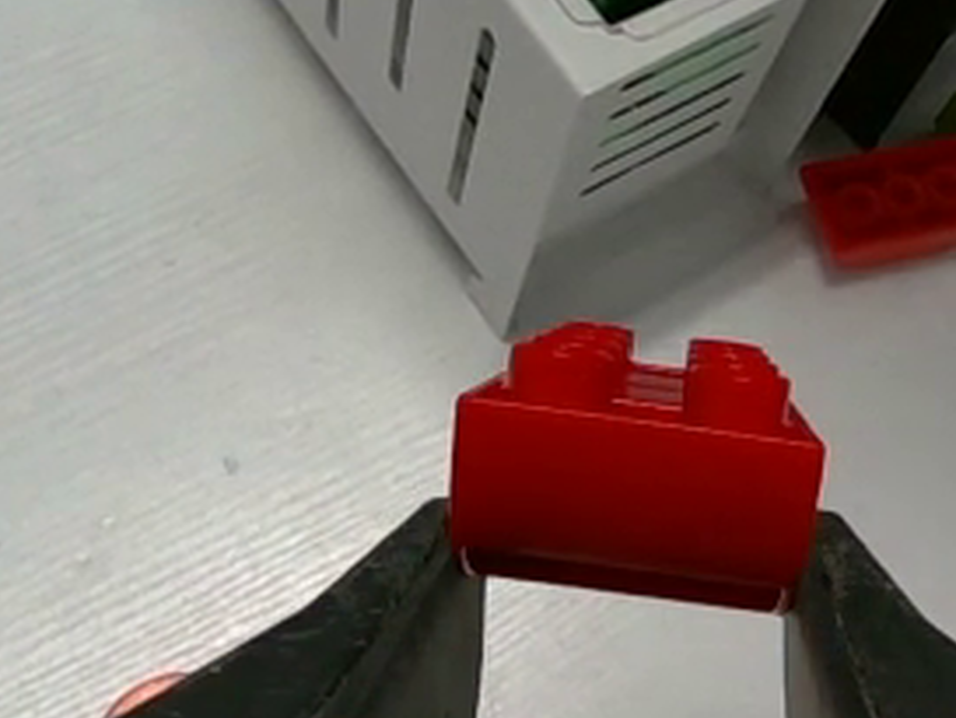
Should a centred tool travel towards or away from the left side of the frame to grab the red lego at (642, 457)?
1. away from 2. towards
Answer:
1.
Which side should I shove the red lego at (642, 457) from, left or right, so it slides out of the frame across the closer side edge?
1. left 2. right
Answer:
1.
